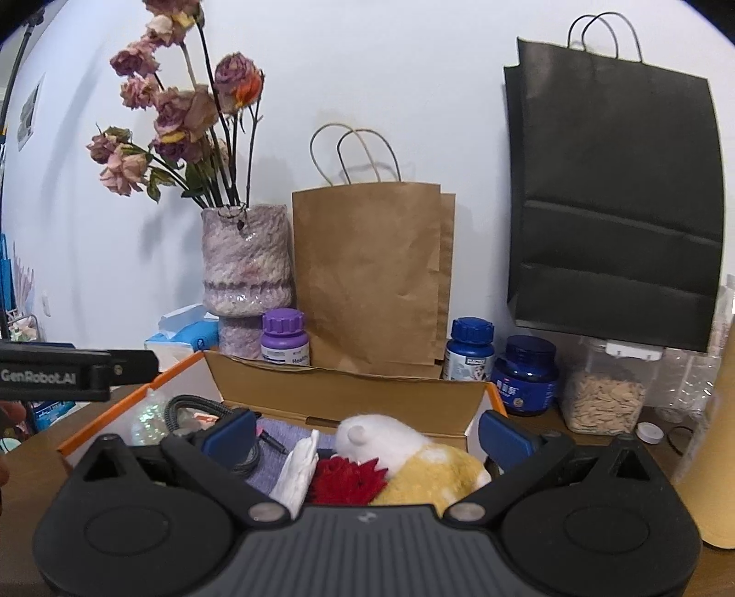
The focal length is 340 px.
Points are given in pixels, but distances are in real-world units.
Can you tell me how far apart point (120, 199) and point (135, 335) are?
0.34 metres

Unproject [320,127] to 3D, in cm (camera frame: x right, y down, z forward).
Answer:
(-7.0, -29.8, 43.4)

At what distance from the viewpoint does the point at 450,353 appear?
40.9cm

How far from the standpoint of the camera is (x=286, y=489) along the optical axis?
171 millimetres

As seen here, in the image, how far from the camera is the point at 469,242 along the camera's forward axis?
0.42m

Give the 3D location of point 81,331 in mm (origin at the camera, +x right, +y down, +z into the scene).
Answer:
(-968, 2, 845)

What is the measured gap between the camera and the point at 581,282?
285 millimetres

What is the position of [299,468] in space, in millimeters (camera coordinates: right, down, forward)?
(-41, 82, 190)

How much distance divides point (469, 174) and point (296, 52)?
344 mm

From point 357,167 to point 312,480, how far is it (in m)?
0.40

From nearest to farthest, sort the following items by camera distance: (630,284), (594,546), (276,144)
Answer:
1. (594,546)
2. (630,284)
3. (276,144)

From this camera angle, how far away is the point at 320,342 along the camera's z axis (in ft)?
1.50

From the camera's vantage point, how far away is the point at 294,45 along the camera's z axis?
39.6 centimetres

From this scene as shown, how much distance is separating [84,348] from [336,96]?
110.1cm

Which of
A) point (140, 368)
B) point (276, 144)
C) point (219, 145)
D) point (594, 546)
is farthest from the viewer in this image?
point (276, 144)

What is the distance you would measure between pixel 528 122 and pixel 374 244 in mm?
222

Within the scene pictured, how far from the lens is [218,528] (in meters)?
0.05

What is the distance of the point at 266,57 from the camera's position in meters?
0.41

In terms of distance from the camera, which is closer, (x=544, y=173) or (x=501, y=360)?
(x=544, y=173)

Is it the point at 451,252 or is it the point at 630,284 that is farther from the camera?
the point at 451,252

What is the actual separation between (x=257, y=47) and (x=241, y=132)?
17.4cm

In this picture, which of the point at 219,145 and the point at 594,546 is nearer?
the point at 594,546

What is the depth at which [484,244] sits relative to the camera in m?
0.42
